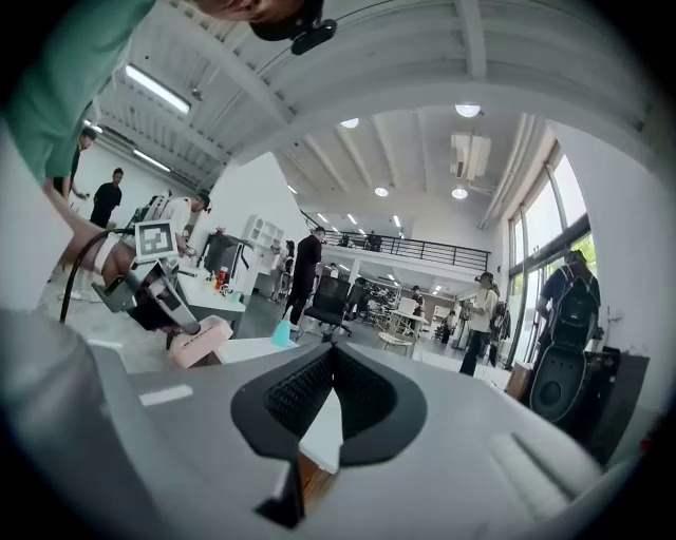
Input: How far does point (435, 362) lie from the point of view of this shot?
Output: 2.31 metres
Input: Check: point (273, 149) nearer than 0.76 metres to camera? Write 1 for yes and 0 for no.
Output: 0
Input: How far is point (412, 160) from where the picture was taken?
Output: 4.77 metres
Input: Please report the distance between the lens and point (429, 203).
Output: 5.82 metres
Input: Tell me how far into the scene point (474, 216) sits, measured from the camera.
Output: 4.84 metres
Input: In this image, which is closer: point (245, 151) or point (388, 270)?
Output: point (245, 151)
